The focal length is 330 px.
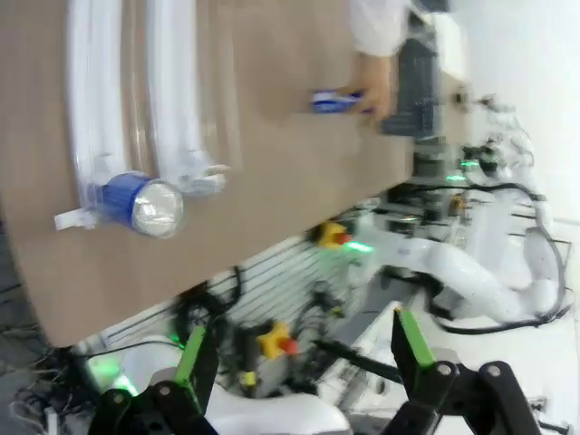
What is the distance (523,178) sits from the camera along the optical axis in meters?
0.86

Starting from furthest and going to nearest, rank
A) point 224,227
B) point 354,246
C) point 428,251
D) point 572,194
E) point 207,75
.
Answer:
point 572,194
point 354,246
point 428,251
point 224,227
point 207,75

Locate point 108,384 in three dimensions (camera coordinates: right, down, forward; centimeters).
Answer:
(-35.3, 28.1, 49.8)

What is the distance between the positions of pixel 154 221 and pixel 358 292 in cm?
112.7

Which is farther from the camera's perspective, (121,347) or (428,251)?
(428,251)

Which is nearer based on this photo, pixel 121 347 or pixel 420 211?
pixel 121 347

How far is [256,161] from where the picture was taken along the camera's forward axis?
54.6 centimetres

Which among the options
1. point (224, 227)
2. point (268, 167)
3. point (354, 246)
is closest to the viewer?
point (224, 227)

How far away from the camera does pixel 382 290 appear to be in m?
3.91

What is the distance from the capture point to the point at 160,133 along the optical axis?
385mm

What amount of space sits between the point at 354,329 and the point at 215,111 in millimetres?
1061

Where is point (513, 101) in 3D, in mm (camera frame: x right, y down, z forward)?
(2740, -1689, 3270)

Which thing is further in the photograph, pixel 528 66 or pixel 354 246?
pixel 528 66

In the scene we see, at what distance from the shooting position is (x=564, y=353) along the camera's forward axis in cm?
258.4

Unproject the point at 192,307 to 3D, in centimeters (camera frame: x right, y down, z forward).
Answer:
(-21.2, 14.9, 63.4)

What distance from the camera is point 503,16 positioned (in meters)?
2.87

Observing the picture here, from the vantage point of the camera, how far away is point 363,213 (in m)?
1.18

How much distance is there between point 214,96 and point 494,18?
14.580 ft

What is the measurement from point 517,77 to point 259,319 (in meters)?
4.27

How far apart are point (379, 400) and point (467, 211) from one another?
2.19 metres

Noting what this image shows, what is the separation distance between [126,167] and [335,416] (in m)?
0.44

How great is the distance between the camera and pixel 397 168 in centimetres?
106.9

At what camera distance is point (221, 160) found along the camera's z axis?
0.49 metres
